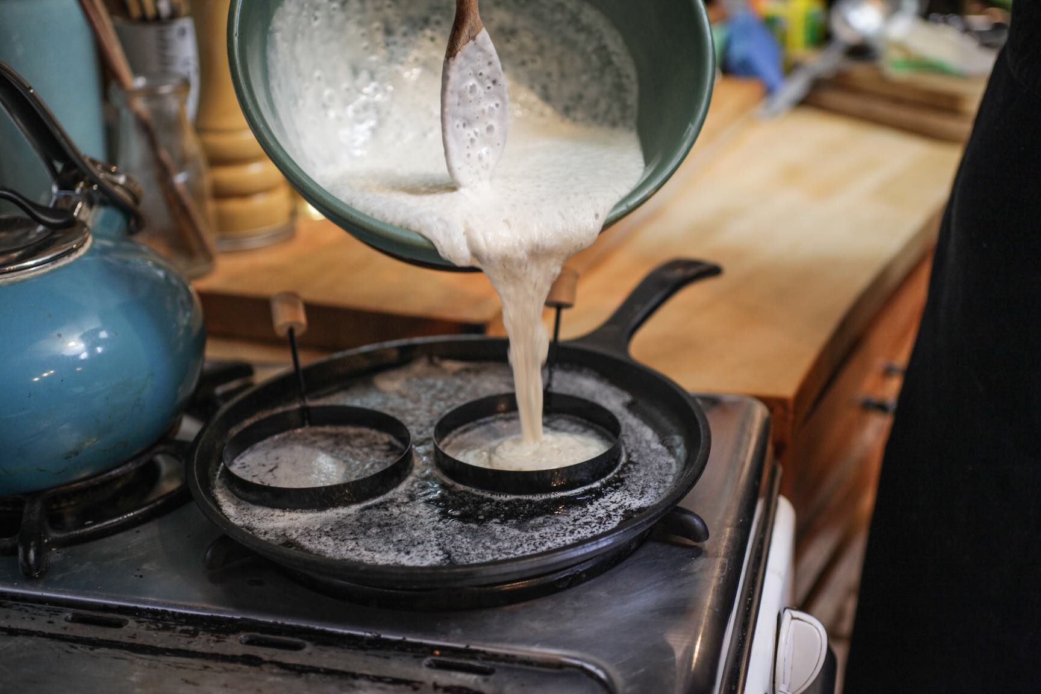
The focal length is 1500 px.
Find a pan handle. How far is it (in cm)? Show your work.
Position in the image: (646, 304)
Endpoints: (584, 347), (700, 260)
Size in pixels = √((700 - 584)² + (347 - 260)²) = 145 px
Real size ≈ 9.3 cm
Distance from the camera = focal length × real size / size in pixels = 1500 × 9.3 / 145 = 96.2 cm
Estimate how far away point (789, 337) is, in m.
1.091
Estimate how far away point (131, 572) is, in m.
0.826
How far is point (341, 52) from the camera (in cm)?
90.4
